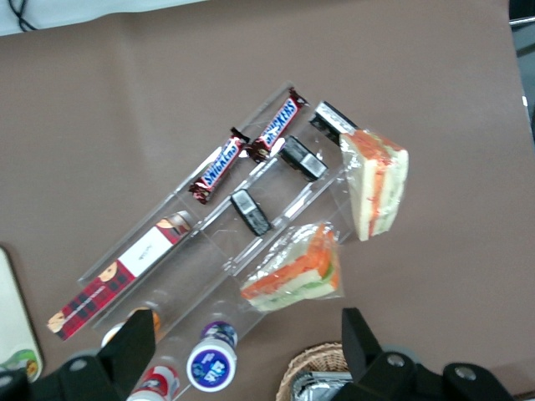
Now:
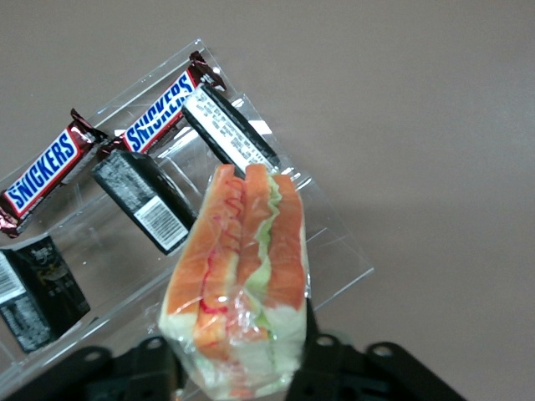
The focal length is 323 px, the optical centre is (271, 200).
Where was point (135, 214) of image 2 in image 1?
[301, 162]
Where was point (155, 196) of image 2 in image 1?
[308, 153]
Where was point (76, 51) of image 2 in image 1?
[217, 97]
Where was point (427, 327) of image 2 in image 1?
[443, 226]
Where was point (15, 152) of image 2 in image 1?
[189, 159]
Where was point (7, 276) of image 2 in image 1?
[247, 200]
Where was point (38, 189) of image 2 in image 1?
[219, 173]
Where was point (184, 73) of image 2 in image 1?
[288, 99]
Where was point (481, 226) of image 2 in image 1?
[462, 161]
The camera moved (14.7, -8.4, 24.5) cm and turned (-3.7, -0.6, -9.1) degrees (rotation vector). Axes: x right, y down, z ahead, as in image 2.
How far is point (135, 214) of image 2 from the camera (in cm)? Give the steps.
In image 1: (301, 162)
Lens distortion: small
Corrected for the turn = (301, 162) rotated by (3.7, 0.6, 9.1) degrees = (312, 146)
Parallax in x = 312 − 135 = 177 px
Pixels from centre = 312 − 271 = 41 px
Depth = (focal length × move right − pixels from centre × move ahead) ÷ parallax = (323 × 14.7 − 41 × 24.5) ÷ 177 = (4748.1 − 1004.5) ÷ 177 = 3743.6 ÷ 177 = 21.2 cm
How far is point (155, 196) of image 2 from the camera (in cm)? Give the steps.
In image 1: (308, 153)
Lens distortion: small
Corrected for the turn = (308, 153) rotated by (3.7, 0.6, 9.1) degrees = (321, 138)
Parallax in x = 321 − 155 = 166 px
Pixels from centre = 321 − 271 = 50 px
Depth = (focal length × move right − pixels from centre × move ahead) ÷ parallax = (323 × 14.7 − 50 × 24.5) ÷ 166 = (4748.1 − 1225) ÷ 166 = 3523.1 ÷ 166 = 21.2 cm
